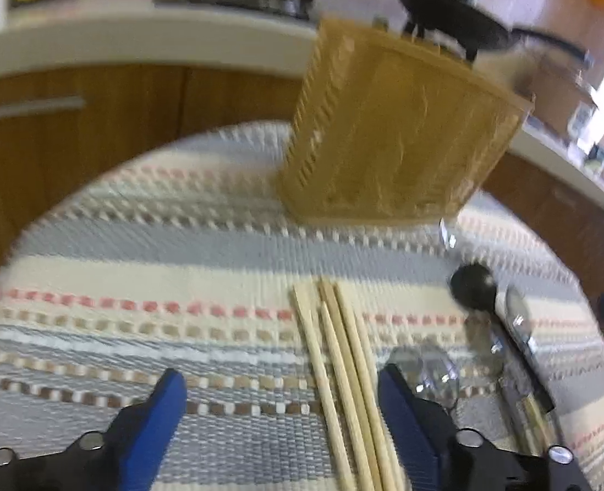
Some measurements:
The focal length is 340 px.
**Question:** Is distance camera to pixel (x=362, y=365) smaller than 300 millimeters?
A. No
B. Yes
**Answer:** B

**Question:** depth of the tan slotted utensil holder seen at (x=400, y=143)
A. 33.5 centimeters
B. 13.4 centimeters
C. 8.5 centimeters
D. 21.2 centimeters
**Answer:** D

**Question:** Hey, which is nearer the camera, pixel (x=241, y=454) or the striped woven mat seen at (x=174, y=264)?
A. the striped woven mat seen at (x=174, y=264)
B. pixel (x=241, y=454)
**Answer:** B

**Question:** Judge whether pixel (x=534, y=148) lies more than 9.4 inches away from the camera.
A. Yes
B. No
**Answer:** A

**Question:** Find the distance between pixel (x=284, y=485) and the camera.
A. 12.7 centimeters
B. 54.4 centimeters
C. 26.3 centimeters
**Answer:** A

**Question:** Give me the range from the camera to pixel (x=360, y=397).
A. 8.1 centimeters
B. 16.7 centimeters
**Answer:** B

